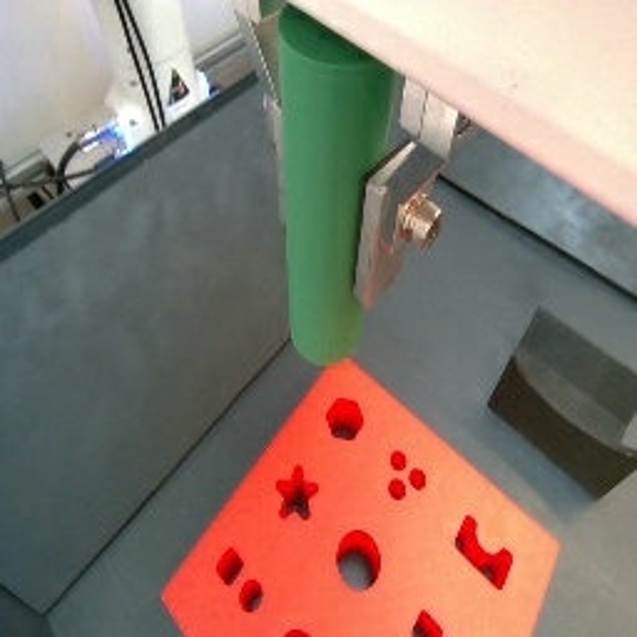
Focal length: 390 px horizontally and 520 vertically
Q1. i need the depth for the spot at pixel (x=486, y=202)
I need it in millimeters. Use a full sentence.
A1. Measured from the camera, the spot at pixel (x=486, y=202) is 571mm away.

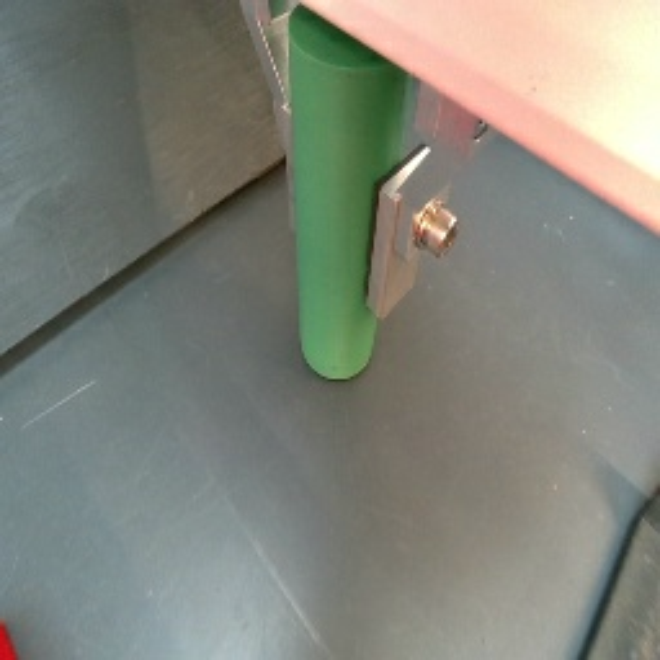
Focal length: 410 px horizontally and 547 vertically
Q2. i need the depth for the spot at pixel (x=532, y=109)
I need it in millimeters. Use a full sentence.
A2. Measured from the camera, the spot at pixel (x=532, y=109) is 63mm away.

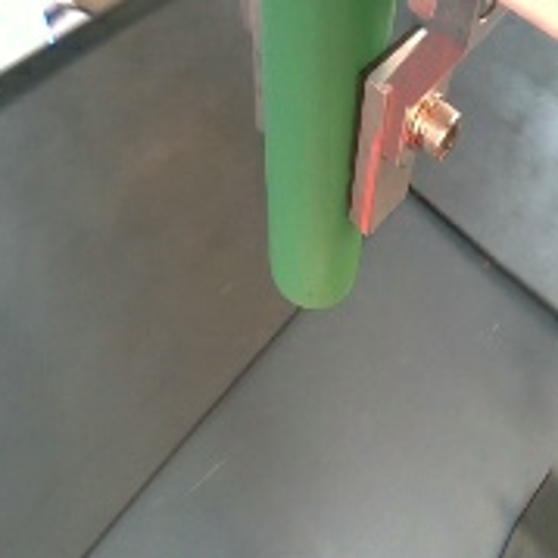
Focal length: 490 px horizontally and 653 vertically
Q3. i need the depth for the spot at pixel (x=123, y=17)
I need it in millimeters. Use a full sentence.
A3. Measured from the camera, the spot at pixel (x=123, y=17) is 337mm away.

